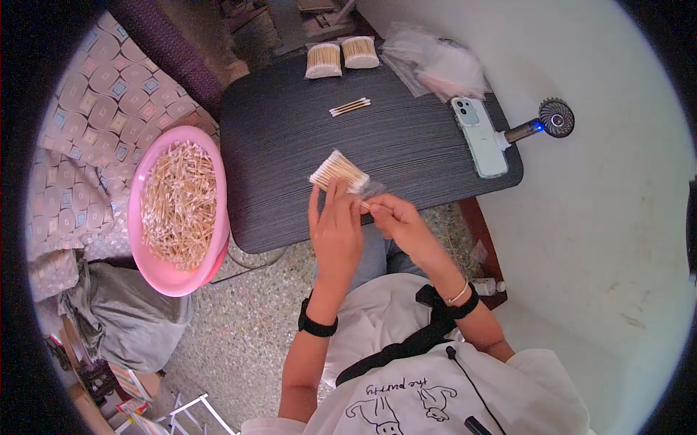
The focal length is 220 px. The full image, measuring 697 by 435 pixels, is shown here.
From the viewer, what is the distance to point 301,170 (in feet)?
1.15

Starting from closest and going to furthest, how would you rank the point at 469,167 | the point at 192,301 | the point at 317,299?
the point at 317,299, the point at 469,167, the point at 192,301

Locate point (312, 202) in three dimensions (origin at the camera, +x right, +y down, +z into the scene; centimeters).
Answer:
(-7.3, -3.9, 30.1)

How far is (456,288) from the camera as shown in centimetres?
29.2

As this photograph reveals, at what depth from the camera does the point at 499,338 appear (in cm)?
30.4

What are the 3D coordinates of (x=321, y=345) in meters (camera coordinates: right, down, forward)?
(-0.068, 0.176, 0.304)

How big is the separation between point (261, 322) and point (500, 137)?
41.24 inches

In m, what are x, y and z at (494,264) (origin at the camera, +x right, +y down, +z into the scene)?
(0.490, 0.128, 0.733)

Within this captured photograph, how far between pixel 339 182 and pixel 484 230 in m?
0.64

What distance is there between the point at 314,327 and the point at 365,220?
173mm

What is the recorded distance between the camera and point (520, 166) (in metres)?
0.36

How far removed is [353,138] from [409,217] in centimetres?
16.6

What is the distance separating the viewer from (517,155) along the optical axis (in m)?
0.36

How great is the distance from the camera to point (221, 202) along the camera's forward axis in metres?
0.30

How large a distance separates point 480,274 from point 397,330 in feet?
2.10

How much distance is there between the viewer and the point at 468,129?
0.35 m

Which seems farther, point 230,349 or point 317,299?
point 230,349

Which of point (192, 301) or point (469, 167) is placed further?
point (192, 301)

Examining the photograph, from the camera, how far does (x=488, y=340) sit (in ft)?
1.00

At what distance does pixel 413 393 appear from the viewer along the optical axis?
0.718ft

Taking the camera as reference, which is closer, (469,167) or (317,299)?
(317,299)

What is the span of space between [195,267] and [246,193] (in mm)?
186

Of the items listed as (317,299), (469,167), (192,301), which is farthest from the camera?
(192,301)
